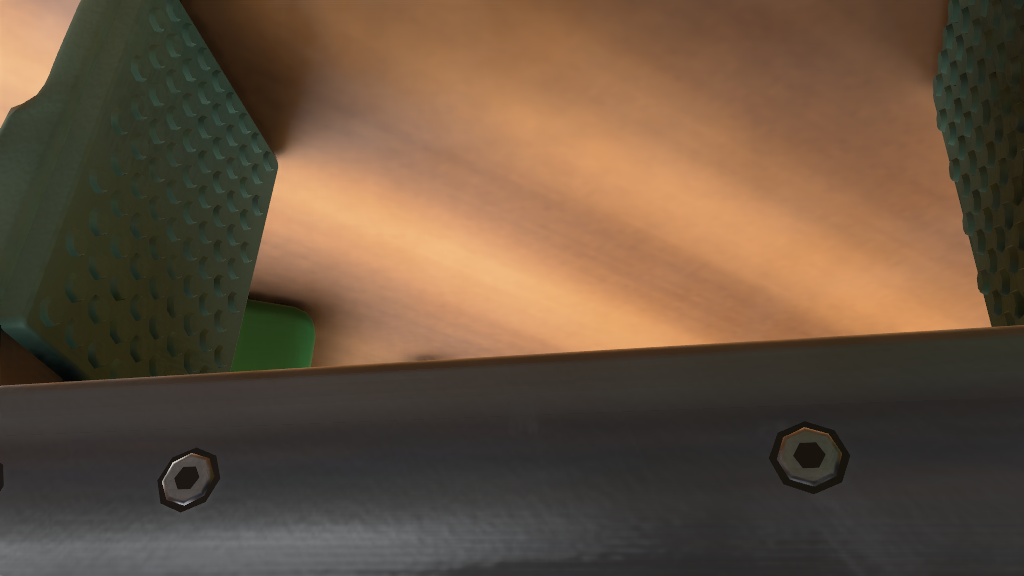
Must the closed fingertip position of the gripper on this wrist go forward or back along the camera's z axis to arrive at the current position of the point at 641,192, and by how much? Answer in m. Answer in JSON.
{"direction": "forward", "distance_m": 0.028}

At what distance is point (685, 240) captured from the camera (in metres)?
0.165

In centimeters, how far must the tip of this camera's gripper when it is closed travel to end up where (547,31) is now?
0.3

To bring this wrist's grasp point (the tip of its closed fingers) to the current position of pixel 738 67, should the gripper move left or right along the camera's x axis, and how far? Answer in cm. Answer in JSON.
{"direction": "right", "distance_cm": 2.4}

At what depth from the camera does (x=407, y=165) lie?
0.153 m

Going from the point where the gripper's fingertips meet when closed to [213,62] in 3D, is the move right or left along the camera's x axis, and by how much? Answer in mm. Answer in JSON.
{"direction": "left", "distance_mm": 47}

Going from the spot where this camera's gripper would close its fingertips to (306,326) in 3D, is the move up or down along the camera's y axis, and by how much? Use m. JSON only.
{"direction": "down", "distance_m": 0.040}

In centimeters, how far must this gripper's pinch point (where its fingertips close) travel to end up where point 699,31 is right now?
1.8

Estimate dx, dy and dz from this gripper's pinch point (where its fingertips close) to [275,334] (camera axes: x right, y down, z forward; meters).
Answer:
(-0.050, 0.042, 0.054)

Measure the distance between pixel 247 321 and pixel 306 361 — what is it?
1.3 centimetres

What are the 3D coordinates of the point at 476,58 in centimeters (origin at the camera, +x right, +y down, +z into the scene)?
(-0.5, -3.1, 13.3)

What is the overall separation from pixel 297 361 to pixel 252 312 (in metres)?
0.013

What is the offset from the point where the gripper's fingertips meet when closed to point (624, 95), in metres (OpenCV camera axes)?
(0.009, 0.006, 0.011)

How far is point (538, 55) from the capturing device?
0.132m

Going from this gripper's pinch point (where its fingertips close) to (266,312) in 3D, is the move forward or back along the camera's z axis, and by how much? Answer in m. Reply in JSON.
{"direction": "forward", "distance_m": 0.056}

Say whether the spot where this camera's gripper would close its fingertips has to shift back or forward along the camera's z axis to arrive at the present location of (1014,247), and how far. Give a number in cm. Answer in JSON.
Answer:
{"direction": "back", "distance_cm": 2.6}

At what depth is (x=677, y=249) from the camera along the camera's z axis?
0.549 ft

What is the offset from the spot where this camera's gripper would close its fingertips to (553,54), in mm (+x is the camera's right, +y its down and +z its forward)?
(-1, 2, 5)

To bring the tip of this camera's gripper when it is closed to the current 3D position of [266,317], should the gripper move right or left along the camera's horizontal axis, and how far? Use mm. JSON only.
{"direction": "left", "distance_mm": 52}

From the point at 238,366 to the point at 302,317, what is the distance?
0.052ft
